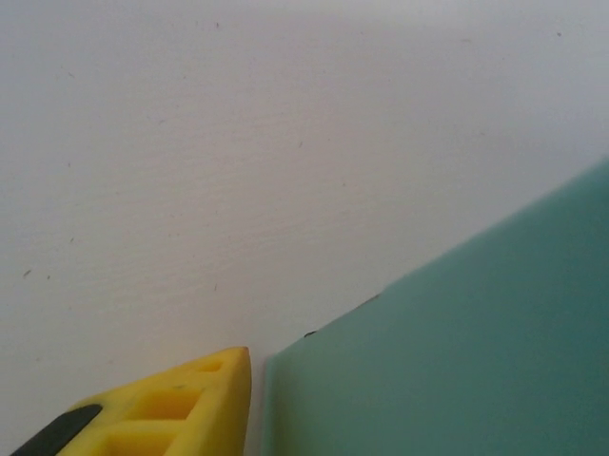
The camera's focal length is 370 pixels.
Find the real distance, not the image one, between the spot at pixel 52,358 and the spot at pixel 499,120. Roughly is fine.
Around 163 mm.
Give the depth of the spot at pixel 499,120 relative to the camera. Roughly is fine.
Around 141 mm.
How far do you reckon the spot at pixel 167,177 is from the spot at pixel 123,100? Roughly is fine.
Around 26 mm.
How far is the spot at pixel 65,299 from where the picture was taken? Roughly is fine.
Around 94 mm.
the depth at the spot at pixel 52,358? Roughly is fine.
Around 91 mm.
